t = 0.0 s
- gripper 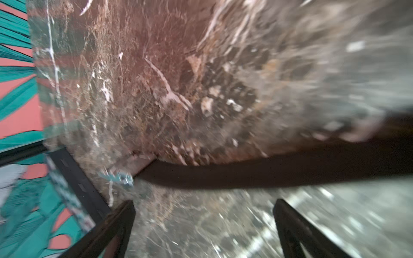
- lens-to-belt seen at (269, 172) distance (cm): 12.1
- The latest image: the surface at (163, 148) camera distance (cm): 18.3
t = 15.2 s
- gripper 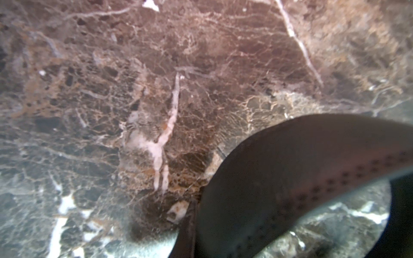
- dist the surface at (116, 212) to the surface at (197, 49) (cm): 9.5
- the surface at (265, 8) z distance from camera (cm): 8.1
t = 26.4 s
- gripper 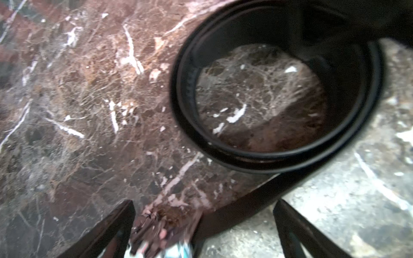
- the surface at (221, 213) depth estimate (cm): 12.5
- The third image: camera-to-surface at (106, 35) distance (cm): 19.3
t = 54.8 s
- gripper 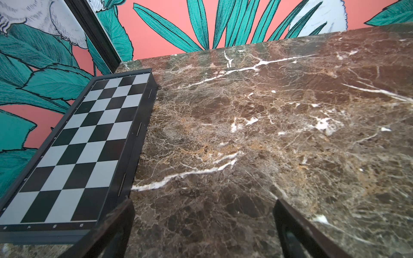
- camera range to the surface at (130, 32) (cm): 39.1
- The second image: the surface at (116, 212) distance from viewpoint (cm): 8.1
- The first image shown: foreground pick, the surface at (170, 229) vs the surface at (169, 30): surface at (169, 30)
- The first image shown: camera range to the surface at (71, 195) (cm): 34.3
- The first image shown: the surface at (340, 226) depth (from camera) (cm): 10.6
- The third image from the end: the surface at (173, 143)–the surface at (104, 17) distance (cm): 7.0
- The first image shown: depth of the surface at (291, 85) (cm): 9.7
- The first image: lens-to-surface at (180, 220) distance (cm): 21.2
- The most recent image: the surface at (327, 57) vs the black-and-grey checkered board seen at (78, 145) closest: black-and-grey checkered board seen at (78, 145)
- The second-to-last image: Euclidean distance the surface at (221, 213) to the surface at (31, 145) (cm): 29.9
